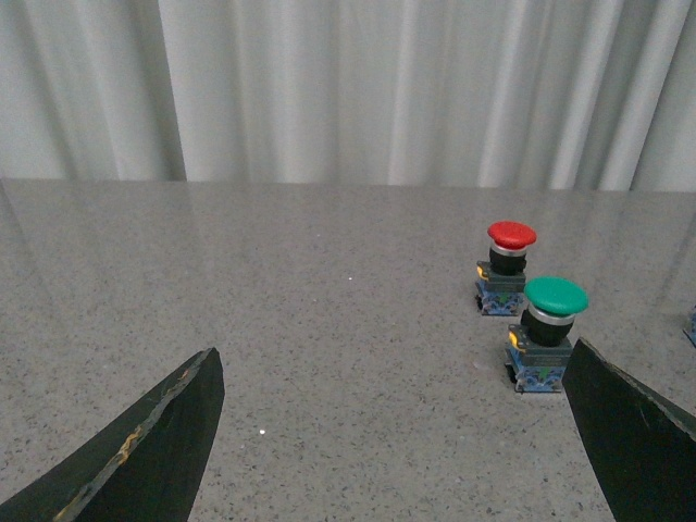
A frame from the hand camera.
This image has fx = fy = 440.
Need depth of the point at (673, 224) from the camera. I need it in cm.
Its depth is about 56.4 centimeters.
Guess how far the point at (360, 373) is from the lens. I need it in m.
The depth is 0.310 meters.
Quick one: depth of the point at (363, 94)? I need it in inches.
Roughly 24.7 inches.
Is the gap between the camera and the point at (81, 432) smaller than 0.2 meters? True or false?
False
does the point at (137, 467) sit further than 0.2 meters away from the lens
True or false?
False
